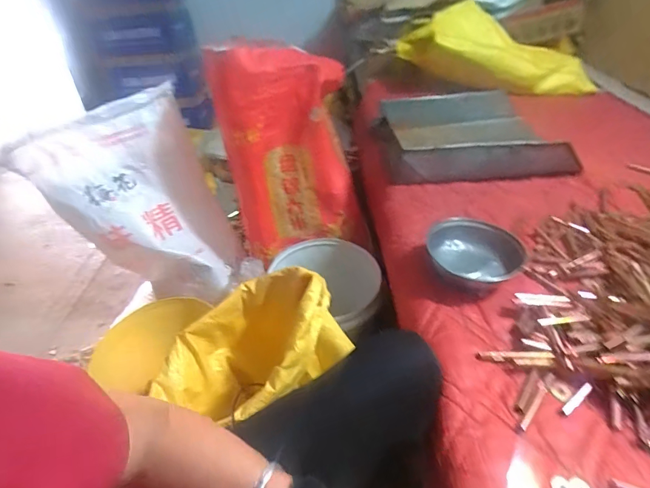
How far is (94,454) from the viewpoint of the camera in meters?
0.241

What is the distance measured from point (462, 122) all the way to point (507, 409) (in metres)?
0.817

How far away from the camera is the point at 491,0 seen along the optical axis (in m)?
1.401

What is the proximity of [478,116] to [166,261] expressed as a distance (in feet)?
3.033

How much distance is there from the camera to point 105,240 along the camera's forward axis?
89.6cm

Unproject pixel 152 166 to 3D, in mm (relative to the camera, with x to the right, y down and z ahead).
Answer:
(-426, -191, 910)

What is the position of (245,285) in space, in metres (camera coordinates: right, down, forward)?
(-0.146, 0.076, 0.673)

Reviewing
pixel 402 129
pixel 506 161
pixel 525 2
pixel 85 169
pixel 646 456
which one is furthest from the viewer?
pixel 525 2

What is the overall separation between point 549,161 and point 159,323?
3.020 feet

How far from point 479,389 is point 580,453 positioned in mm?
110

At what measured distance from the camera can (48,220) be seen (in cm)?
183.0

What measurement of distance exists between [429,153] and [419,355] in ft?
1.522

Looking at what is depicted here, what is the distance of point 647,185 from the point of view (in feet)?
2.507

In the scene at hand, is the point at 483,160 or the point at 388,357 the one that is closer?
the point at 388,357

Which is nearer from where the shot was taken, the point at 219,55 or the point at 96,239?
the point at 219,55

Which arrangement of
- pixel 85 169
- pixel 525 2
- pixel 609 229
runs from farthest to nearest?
pixel 525 2
pixel 85 169
pixel 609 229

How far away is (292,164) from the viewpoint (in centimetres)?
83.5

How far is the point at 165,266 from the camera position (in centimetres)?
102.9

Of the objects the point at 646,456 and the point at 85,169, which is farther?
the point at 85,169

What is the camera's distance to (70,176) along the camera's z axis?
0.863 meters

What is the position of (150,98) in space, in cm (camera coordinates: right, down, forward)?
(-40.1, -33.4, 85.3)

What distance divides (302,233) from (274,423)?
58.6 cm

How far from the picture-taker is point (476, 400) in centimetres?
43.9
